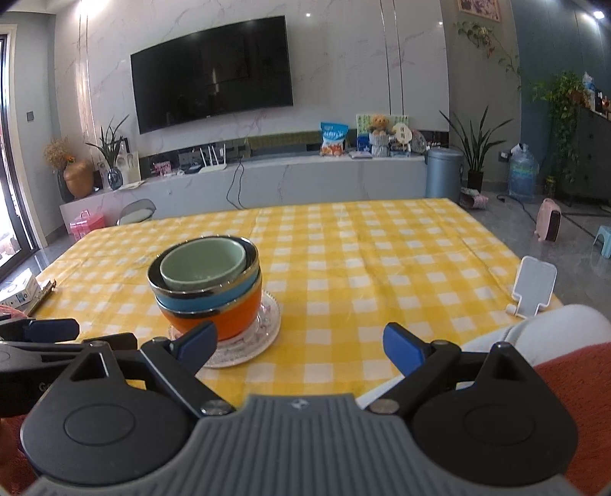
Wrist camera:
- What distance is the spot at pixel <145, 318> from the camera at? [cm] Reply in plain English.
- The spot at pixel <145, 318> has a depth from the camera of 39.3cm.
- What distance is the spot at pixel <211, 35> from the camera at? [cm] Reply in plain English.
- The spot at pixel <211, 35> has a depth from the camera of 147.8cm.
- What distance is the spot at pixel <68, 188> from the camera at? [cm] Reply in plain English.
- The spot at pixel <68, 188> has a depth from the camera of 191.4cm.
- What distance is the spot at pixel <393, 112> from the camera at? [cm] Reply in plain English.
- The spot at pixel <393, 112> has a depth from the camera of 183.3cm.
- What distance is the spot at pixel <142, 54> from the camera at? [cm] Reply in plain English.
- The spot at pixel <142, 54> has a depth from the camera of 150.5cm.
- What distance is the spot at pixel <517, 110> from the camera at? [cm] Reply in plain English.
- The spot at pixel <517, 110> has a depth from the camera of 168.1cm.
